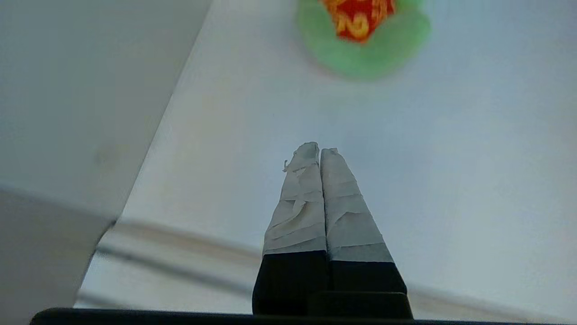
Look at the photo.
Which is nearer to the camera, would you say: the green plush toy at pixel (362, 49) or point (183, 265)?
a. the green plush toy at pixel (362, 49) b. point (183, 265)
Answer: b.
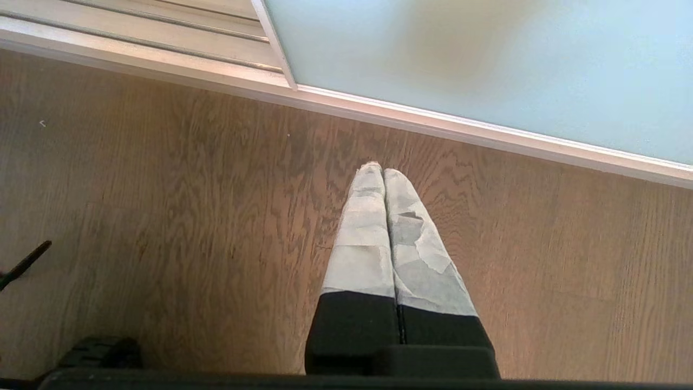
Which is nearer to the camera, would you say: the frosted sliding wardrobe door at pixel (486, 65) or point (329, 101)?
a. point (329, 101) b. the frosted sliding wardrobe door at pixel (486, 65)
Answer: b.
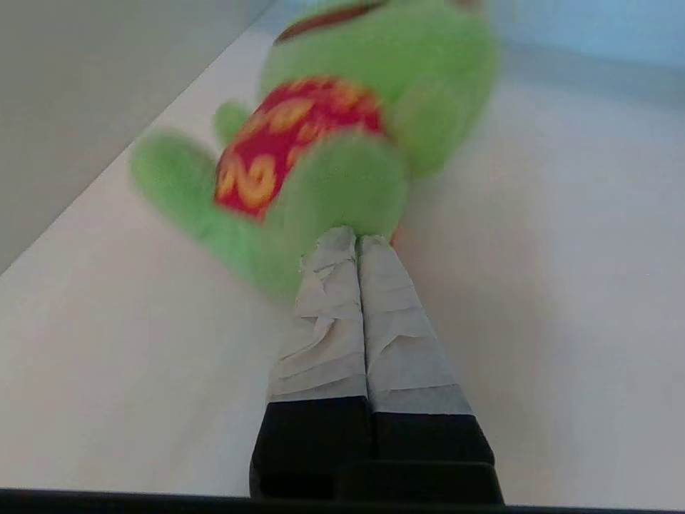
Which is nearer to the camera, would you say: point (462, 221) or point (519, 116)?
a. point (462, 221) b. point (519, 116)
Answer: a.
